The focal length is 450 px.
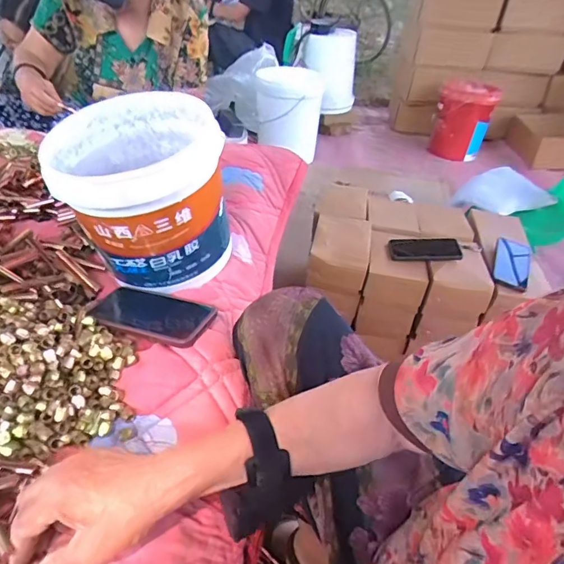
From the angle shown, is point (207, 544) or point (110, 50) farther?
point (110, 50)

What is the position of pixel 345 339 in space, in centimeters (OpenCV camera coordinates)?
(6.7, 6.0, 46.8)

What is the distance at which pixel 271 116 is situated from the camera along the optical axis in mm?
2588

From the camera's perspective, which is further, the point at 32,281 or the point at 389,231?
the point at 389,231

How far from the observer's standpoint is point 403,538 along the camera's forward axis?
1.281 ft

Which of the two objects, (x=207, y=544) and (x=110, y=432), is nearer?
(x=207, y=544)

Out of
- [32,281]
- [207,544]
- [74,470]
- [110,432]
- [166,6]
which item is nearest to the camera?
[74,470]

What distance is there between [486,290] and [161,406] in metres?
0.81

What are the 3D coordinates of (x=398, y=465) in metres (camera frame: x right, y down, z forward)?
(0.118, 0.185, 0.450)

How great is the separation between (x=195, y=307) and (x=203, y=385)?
12.8 centimetres

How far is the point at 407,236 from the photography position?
3.829ft

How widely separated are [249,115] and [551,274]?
193.5cm

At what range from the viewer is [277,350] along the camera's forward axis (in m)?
0.46

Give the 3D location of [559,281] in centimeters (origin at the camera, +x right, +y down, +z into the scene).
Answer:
(105.0, -0.1, 168.9)

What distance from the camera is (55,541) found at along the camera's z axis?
1.188 ft

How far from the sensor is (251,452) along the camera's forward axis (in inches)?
13.73

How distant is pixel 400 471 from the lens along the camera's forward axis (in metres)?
0.45

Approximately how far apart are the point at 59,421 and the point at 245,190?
54.2 centimetres

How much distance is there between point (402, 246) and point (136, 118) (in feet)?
2.27

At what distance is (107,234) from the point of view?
53.1 cm

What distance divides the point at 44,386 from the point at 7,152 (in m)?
0.72

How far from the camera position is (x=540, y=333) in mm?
253

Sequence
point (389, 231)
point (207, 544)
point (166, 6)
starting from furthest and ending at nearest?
point (166, 6) → point (389, 231) → point (207, 544)
